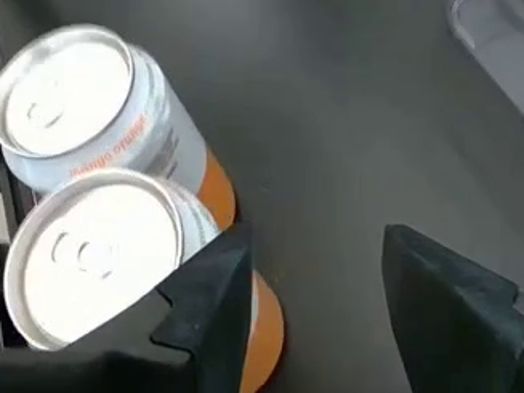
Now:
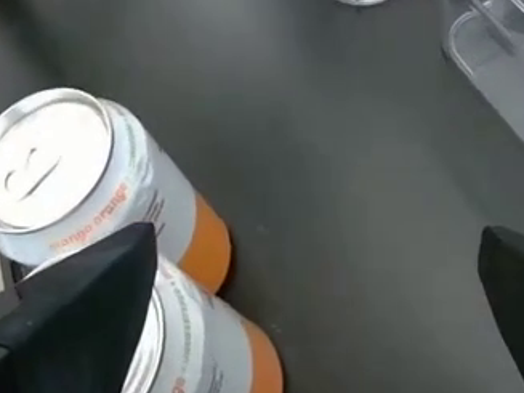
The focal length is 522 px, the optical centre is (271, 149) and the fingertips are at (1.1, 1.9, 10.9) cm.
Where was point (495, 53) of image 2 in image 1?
[500, 30]
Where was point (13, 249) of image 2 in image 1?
[32, 173]
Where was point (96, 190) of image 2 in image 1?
[117, 120]
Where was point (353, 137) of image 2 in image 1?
[356, 104]
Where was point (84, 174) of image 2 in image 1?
[104, 106]
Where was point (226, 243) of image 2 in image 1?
[231, 195]
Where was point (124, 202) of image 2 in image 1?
[142, 135]
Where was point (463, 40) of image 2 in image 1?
[466, 15]
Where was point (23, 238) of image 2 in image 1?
[44, 163]
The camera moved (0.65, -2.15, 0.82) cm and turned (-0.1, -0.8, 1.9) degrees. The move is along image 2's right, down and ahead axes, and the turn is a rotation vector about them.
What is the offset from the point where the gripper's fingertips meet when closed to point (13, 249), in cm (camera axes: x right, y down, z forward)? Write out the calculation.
In image 1: (32, 173)
Lens distortion: small
Corrected for the turn = (32, 173) rotated by (0.1, 0.8, -1.9) degrees = (42, 180)
Disparity in y = 180 − 249 = -69 px
Pixels from centre = 180 − 149 = 31 px
Depth = (focal length × move down − pixels from centre × move ahead) ÷ disparity = (522 × (-2.15) − 31 × 0.82) ÷ (-69) = (-1122.3 − 25.42) ÷ (-69) = -1147.72 ÷ (-69) = 16.6 cm
Right of the camera = (x − centre x) × depth ÷ focal length = (13 − 271) × 16.6 ÷ 522 = -8.2 cm
Down from the camera = (y − centre y) × depth ÷ focal length = (249 − 149) × 16.6 ÷ 522 = 3.2 cm
Offset = (right, down, depth) − fingertips = (-8.2, 3.2, 16.6) − (1.1, 1.9, 10.9) = (-9.3, 1.3, 5.7) cm
Is that point where the fingertips would close? no
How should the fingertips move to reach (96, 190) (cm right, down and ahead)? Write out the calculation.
In image 1: (117, 120)
Lens distortion: small
Corrected for the turn = (117, 120) rotated by (0.1, 0.8, -1.9) degrees = (124, 124)
Disparity in y = 124 − 190 = -66 px
Pixels from centre = 124 − 149 = -25 px
Depth = (focal length × move down − pixels from centre × move ahead) ÷ disparity = (522 × (-2.15) − (-25) × 0.82) ÷ (-66) = (-1122.3 − (-20.5)) ÷ (-66) = -1101.8 ÷ (-66) = 16.7 cm
Right of the camera = (x − centre x) × depth ÷ focal length = (96 − 271) × 16.7 ÷ 522 = -5.6 cm
Down from the camera = (y − centre y) × depth ÷ focal length = (190 − 149) × 16.7 ÷ 522 = 1.3 cm
Offset = (right, down, depth) − fingertips = (-5.6, 1.3, 16.7) − (1.1, 1.9, 10.9) = (-6.7, -0.6, 5.8) cm
Is that point where the fingertips would close? no
